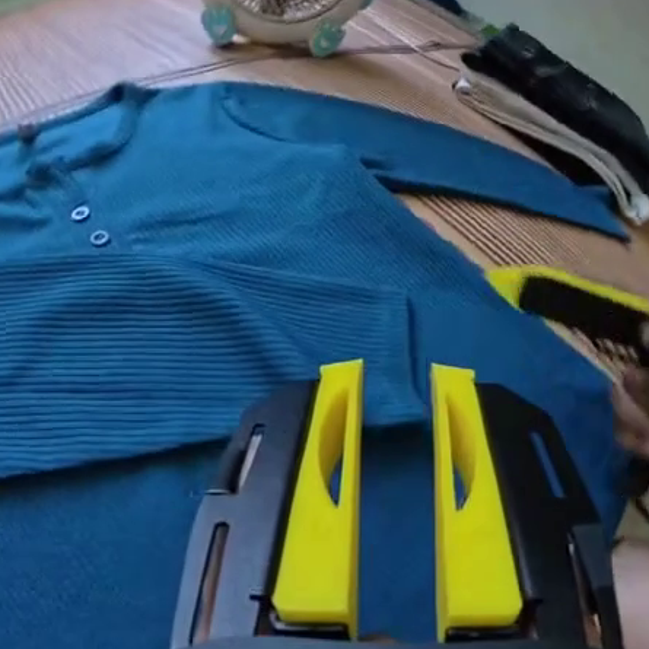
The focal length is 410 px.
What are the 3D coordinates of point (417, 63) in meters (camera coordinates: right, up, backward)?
(0.172, 0.543, -0.740)

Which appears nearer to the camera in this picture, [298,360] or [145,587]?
[145,587]

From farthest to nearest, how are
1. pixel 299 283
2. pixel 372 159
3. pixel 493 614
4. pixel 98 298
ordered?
pixel 372 159 > pixel 299 283 > pixel 98 298 > pixel 493 614

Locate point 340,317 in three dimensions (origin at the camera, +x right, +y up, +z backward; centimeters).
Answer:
(1.2, 0.6, -32.0)

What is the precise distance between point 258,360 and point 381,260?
147 millimetres

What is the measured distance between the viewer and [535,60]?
21.93 inches

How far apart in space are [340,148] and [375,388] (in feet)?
0.83

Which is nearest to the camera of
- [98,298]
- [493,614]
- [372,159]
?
[493,614]

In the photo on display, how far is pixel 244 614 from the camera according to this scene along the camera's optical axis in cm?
5.9

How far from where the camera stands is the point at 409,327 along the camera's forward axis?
0.33m

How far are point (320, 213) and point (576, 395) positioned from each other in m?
0.29

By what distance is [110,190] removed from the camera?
0.34 meters

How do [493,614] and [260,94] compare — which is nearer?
[493,614]

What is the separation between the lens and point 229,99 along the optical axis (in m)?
0.46

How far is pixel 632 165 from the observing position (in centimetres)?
53.8

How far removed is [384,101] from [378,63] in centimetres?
18.1

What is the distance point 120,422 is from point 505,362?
0.30 m

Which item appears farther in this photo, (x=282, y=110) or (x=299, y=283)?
(x=282, y=110)

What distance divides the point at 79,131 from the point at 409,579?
514 mm

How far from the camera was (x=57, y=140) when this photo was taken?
0.37 metres

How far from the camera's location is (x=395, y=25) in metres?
0.88

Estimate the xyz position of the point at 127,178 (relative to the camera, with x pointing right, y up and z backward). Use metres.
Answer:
(-0.187, 0.138, -0.356)

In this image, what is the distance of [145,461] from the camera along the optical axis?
9.07 inches
